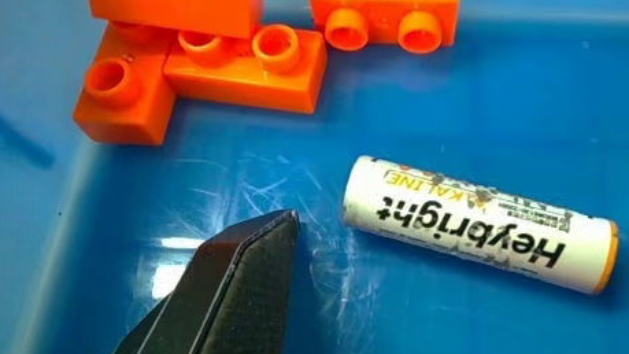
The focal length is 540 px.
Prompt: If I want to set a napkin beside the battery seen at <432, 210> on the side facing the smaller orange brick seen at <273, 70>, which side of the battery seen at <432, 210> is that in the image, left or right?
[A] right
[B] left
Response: [B]

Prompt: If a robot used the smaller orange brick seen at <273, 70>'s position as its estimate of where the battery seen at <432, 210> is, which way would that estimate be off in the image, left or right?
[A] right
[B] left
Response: [B]

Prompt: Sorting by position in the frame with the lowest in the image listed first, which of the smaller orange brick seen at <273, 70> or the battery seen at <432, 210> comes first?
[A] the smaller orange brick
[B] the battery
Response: [B]

